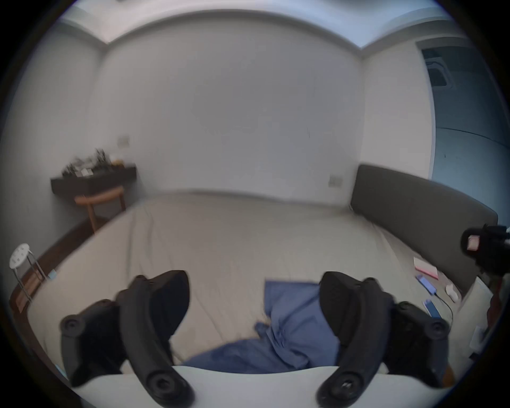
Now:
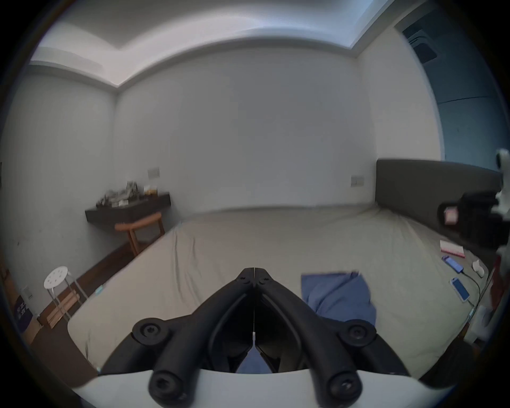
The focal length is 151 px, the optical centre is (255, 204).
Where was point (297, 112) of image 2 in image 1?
[287, 100]
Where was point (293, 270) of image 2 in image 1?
[255, 272]
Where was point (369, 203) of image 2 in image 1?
[344, 206]
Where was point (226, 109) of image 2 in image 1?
[212, 83]
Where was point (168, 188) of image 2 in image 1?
[135, 160]
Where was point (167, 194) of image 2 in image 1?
[134, 167]
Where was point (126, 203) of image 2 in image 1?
[90, 173]
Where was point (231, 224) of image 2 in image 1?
[195, 208]
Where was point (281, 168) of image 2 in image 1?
[259, 154]
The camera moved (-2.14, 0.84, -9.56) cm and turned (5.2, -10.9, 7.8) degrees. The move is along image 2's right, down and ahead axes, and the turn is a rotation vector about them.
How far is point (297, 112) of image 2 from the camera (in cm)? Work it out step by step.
In image 1: (287, 100)
Lens distortion: too large to triangulate
Depth by eye ≈ 124.2 cm
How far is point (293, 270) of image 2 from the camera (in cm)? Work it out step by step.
In image 1: (255, 272)
Lens distortion: too large to triangulate
Depth by eye ≈ 56.6 cm
